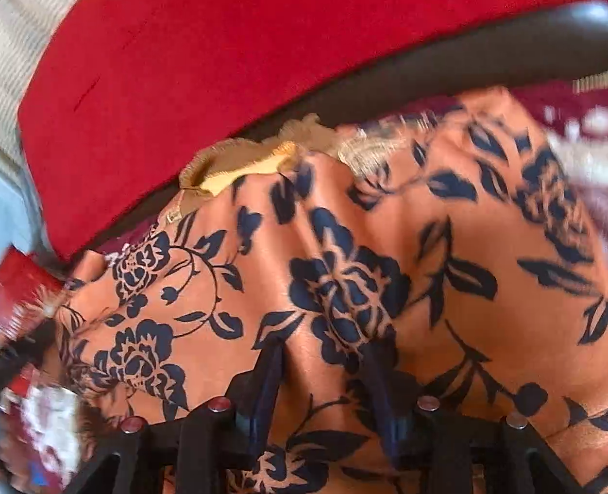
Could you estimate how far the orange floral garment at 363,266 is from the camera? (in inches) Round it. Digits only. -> 5
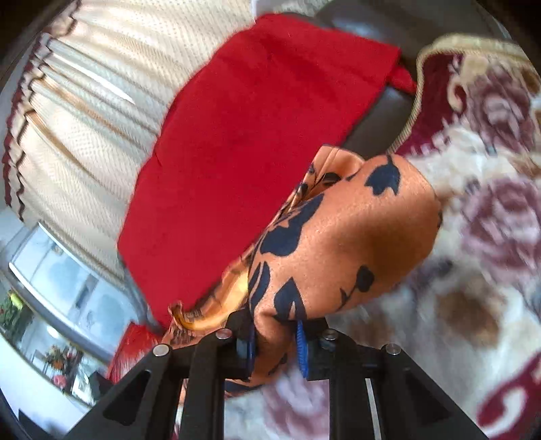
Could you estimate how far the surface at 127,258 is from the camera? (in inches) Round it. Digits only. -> 32
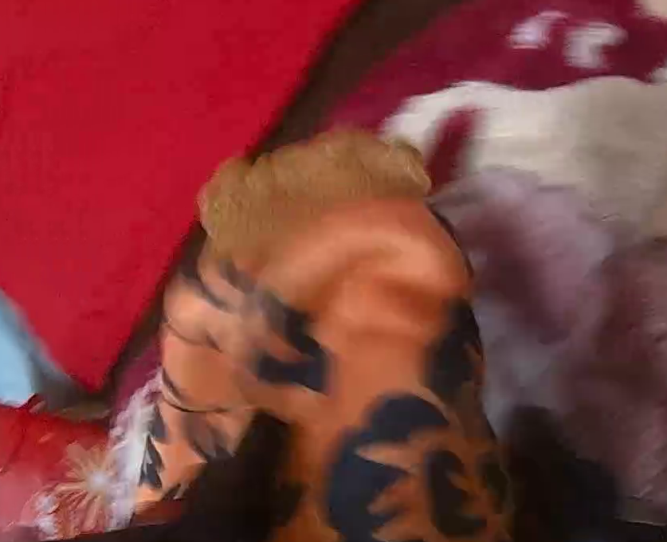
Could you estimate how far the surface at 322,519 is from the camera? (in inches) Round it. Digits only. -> 3
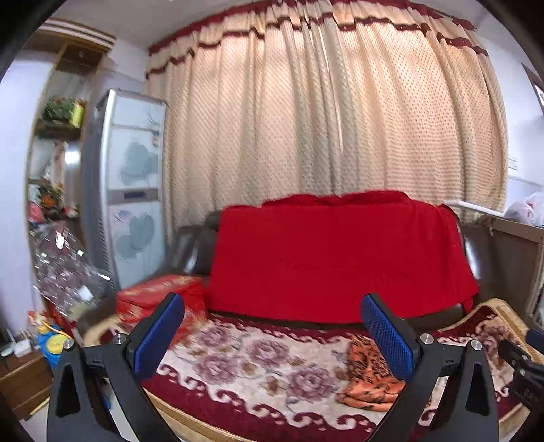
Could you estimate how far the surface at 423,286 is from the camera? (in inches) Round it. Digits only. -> 25
